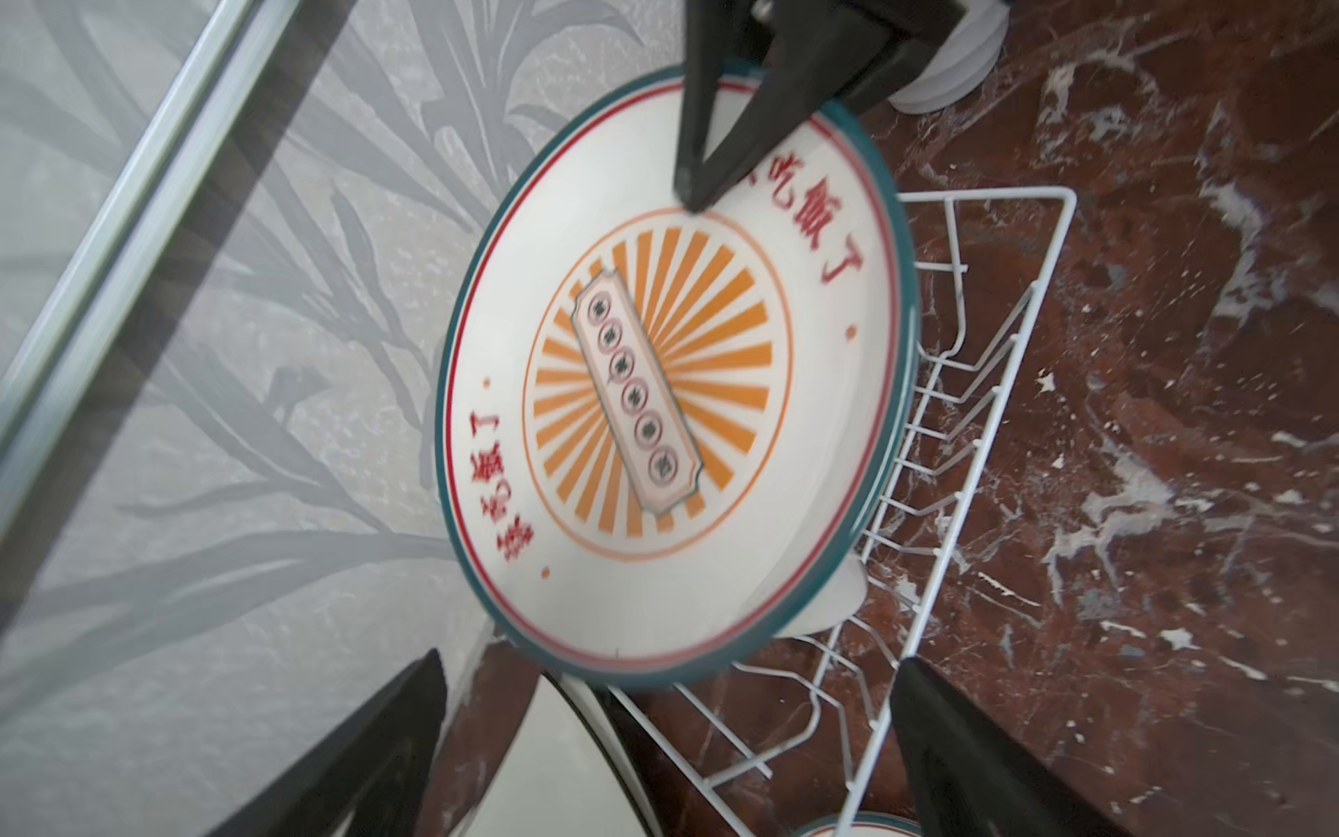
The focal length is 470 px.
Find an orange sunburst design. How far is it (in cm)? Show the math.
Pixel: (713, 318)
Endpoints: (614, 557), (699, 216)
Span in pixels = sqrt((699 - 614)^2 + (557 - 216)^2) = 351 px
True span: about 12.1 cm
Depth = focal length * true span / span in pixels = 470 * 12.1 / 351 = 16.2 cm
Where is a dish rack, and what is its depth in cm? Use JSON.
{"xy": [909, 542], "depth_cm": 32.3}
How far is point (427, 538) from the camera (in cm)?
51.3
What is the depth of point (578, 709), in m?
0.388
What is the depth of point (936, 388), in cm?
34.5
